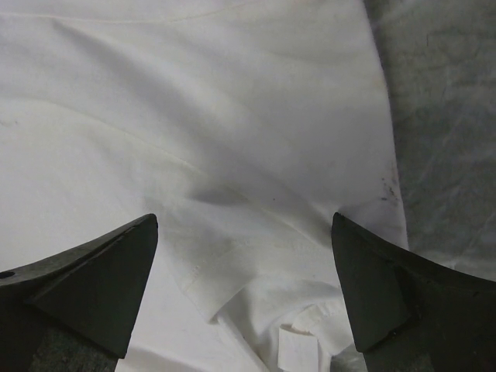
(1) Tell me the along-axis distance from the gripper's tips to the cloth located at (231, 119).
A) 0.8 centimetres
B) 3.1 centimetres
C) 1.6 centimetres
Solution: B
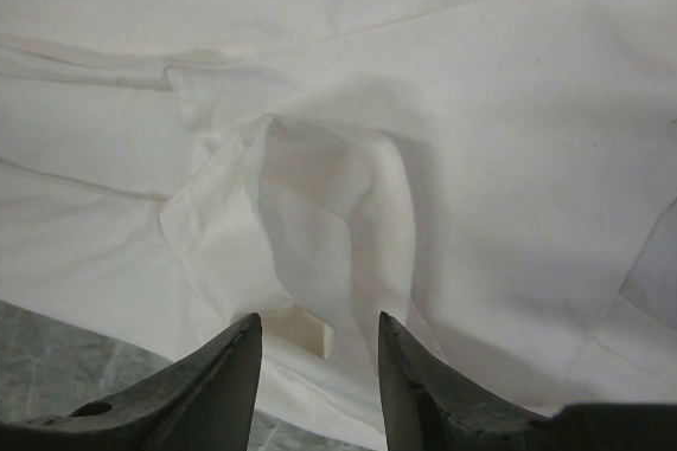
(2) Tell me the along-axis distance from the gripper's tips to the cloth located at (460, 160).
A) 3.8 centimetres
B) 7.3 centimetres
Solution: B
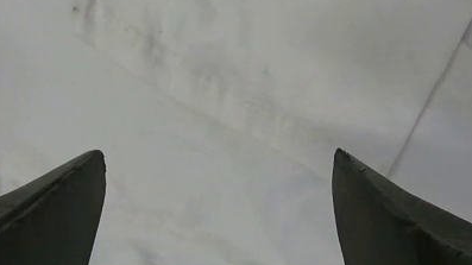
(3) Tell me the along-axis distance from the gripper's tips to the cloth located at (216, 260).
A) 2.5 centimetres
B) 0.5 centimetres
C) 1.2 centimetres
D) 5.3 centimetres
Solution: A
